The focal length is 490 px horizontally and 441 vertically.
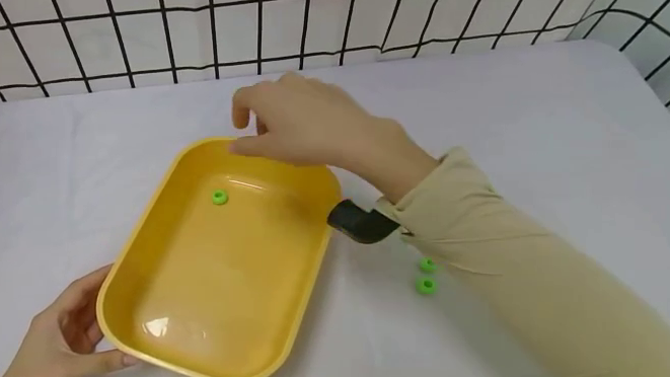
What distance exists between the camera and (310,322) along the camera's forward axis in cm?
44.9

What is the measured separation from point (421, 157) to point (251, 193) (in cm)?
23.1

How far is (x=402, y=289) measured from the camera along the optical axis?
0.481 metres

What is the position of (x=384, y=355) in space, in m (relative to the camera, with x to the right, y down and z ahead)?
(0.044, 0.169, 0.454)

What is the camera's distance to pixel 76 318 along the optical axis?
38.0 centimetres

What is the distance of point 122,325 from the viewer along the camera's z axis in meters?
0.398

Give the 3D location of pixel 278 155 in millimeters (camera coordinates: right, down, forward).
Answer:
(-39, -26, 341)

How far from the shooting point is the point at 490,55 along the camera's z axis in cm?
68.2

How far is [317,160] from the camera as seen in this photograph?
0.321 meters

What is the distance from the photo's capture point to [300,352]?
43.2 cm

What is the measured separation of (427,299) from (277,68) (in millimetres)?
346

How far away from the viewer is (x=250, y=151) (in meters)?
0.368

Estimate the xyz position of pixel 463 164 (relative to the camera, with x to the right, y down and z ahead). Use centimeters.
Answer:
(7.7, -1.6, 32.6)

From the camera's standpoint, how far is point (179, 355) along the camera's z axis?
39.9cm
